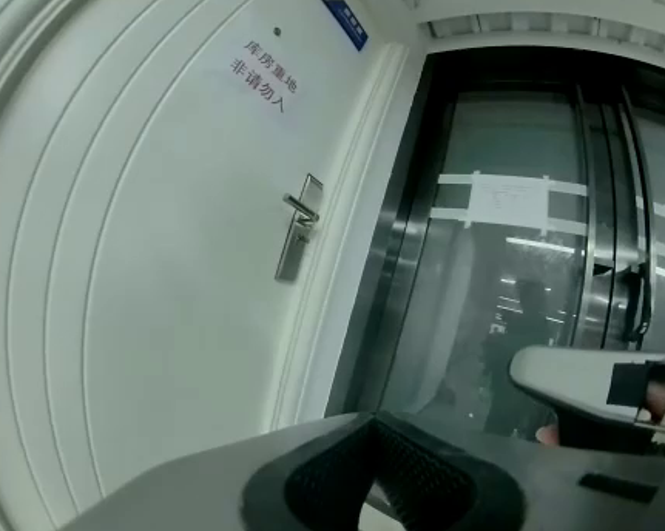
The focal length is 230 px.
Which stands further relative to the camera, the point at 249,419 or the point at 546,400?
the point at 249,419

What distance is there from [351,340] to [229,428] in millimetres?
544

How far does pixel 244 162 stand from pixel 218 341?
451mm

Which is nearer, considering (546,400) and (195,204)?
(546,400)

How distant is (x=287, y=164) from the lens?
0.66 meters

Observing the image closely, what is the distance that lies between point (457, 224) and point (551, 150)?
0.57m

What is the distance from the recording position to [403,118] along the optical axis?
1.02 m

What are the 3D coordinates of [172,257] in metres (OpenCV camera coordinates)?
(-0.346, -0.026, 0.470)

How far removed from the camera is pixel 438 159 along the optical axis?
1025 millimetres

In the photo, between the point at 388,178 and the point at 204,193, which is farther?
the point at 388,178

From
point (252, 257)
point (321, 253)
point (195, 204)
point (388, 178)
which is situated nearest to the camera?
point (195, 204)

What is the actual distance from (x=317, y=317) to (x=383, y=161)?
705 mm

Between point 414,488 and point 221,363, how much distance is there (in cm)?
63.2

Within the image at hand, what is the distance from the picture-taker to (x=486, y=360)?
0.69m

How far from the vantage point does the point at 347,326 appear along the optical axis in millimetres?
925

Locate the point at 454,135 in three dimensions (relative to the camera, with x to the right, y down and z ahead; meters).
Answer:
(0.585, -0.682, 1.018)

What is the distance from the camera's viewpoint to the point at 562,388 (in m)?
0.07

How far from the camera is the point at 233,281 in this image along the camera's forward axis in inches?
23.10

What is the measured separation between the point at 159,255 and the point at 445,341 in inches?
36.92

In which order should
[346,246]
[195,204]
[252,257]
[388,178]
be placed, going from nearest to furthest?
[195,204]
[252,257]
[346,246]
[388,178]

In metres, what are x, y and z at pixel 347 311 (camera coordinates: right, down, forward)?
(0.059, 0.181, 0.912)

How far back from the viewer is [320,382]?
32.49 inches

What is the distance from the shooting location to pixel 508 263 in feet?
2.42
